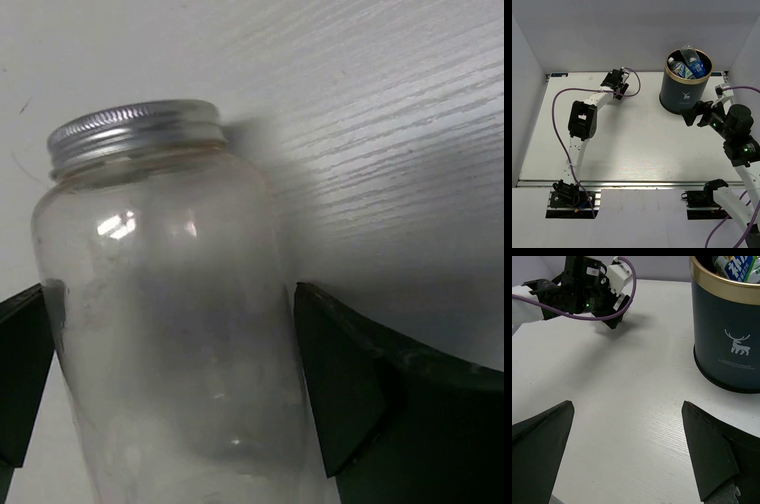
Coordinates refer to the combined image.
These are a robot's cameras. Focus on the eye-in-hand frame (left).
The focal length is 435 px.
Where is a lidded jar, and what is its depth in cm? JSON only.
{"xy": [168, 284], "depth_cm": 11.2}
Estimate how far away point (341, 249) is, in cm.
14.2
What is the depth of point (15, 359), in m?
0.112
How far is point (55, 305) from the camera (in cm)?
12.1
